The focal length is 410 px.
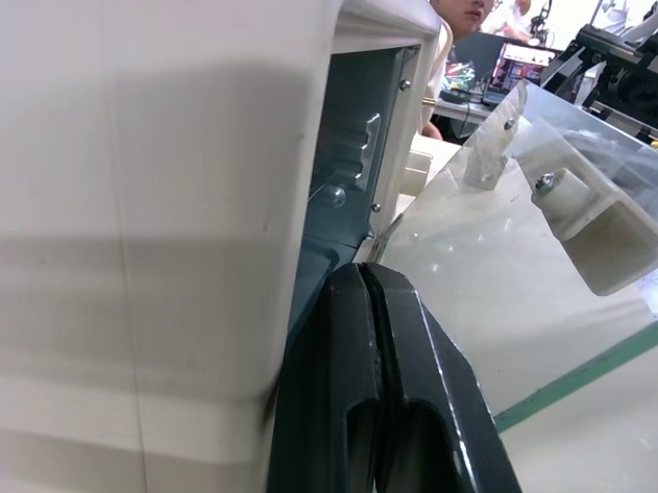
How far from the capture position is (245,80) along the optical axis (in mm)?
53

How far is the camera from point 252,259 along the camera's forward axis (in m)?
0.060

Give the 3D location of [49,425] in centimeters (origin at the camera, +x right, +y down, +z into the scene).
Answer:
(-5.8, 3.7, 8.4)

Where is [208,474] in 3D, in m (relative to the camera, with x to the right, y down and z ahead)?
(-0.024, 0.046, 0.081)

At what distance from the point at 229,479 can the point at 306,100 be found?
7.4 cm

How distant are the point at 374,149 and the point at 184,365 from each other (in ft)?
0.635

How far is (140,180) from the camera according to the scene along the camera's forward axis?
5.8 cm

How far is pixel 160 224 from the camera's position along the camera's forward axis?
2.34 inches

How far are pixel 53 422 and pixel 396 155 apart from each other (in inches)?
8.15

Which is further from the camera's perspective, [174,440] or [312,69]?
[174,440]

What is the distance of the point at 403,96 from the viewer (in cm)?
22.0

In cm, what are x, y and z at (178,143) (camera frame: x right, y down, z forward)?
(-2.0, -1.4, 5.6)

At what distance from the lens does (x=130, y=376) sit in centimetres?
7.2

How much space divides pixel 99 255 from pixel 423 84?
20.2cm

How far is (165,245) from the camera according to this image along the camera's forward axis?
0.198 ft

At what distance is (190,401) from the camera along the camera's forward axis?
0.072m

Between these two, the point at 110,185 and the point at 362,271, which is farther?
the point at 362,271

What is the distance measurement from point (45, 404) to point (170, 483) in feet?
0.098

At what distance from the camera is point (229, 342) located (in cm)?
6.5

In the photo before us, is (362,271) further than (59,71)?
Yes

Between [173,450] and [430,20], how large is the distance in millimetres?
187
